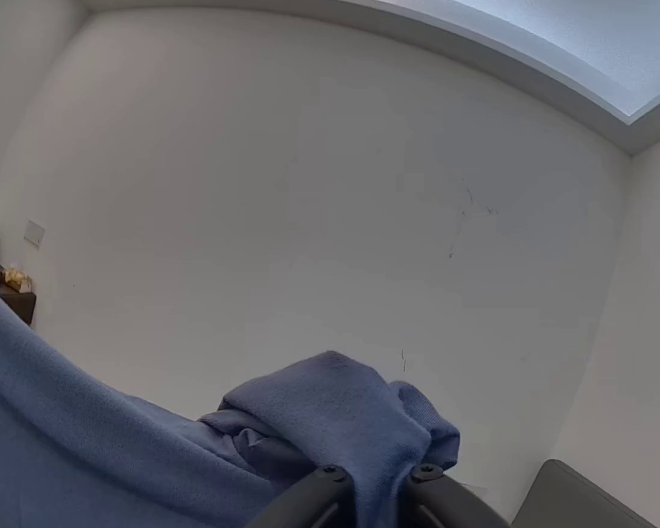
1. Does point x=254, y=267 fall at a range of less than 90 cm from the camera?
nope
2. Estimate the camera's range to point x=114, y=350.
116.5 cm or so.
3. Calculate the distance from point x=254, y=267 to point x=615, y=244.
Approximately 139.1 cm.
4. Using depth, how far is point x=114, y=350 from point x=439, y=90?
Looks like 162.2 cm.
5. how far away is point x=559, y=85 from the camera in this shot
104.6 cm.
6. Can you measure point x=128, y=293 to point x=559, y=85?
Looks like 186.6 cm.
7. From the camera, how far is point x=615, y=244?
104.4 cm or so.
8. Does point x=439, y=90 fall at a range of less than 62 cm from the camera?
nope
